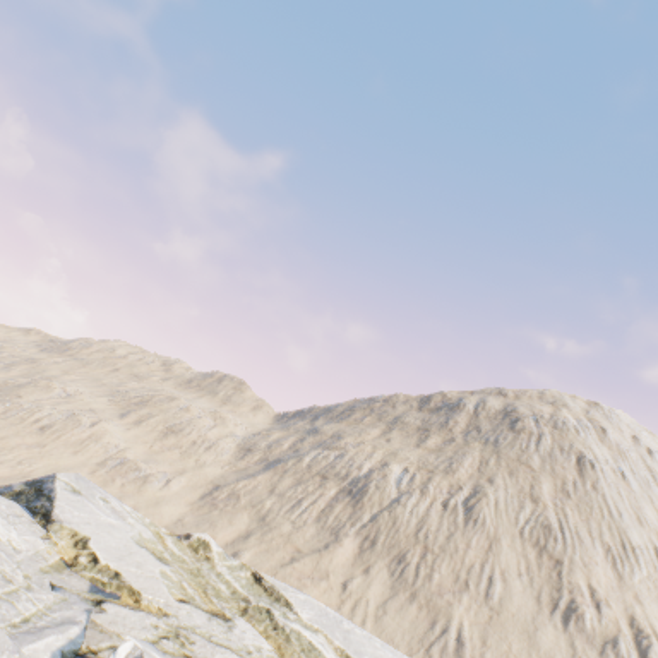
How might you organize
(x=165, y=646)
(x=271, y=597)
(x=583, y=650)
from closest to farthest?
1. (x=165, y=646)
2. (x=271, y=597)
3. (x=583, y=650)

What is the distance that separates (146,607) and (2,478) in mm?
53584

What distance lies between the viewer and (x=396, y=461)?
7681cm

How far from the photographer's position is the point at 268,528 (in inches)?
2423

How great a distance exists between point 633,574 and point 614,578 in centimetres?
269

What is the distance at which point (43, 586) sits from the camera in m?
14.0

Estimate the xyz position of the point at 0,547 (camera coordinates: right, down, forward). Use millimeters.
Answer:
(-8584, 5735, 14328)

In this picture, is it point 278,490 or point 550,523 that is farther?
point 278,490

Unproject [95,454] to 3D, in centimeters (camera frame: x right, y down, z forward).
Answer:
(-3081, 1670, 7194)

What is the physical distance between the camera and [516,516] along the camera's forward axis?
64.6m

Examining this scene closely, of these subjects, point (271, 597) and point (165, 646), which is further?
point (271, 597)

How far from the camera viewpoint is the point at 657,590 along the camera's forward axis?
2249 inches

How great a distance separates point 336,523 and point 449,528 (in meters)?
12.5

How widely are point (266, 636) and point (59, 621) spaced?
7.33 m

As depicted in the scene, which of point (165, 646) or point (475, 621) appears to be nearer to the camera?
point (165, 646)

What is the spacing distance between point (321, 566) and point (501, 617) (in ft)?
55.4

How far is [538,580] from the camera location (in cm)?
5553

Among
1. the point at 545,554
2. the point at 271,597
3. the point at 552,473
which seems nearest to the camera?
the point at 271,597

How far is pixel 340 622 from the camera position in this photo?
20.3m

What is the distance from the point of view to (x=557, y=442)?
8118 centimetres

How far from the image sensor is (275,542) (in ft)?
192

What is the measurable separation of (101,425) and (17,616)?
7203 cm

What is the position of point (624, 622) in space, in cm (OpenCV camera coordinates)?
(2672, 2673, 5133)
